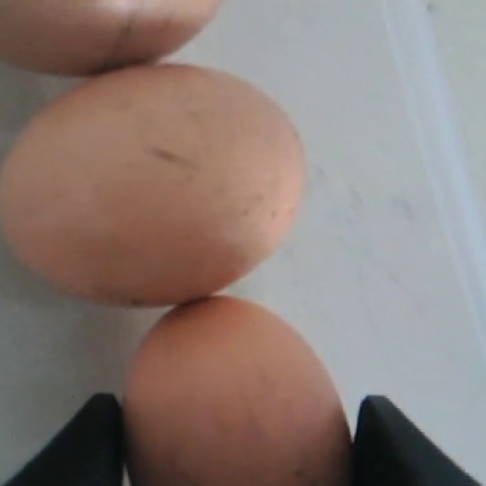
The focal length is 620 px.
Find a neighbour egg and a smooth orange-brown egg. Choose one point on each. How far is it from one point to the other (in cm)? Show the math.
Neighbour egg: at (151, 183), depth ≈ 9.1 cm
Smooth orange-brown egg: at (235, 453), depth ≈ 9.2 cm
Difference across the image ≈ 4.2 cm
Depth difference = 9.2 - 9.1 = 0.1 cm
Total distance = sqrt(difference across the image^2 + depth difference^2) = sqrt(4.2^2 + 0.1^2) = 4.2 cm
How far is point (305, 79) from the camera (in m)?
0.169
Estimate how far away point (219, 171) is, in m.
0.094
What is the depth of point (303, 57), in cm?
16.9
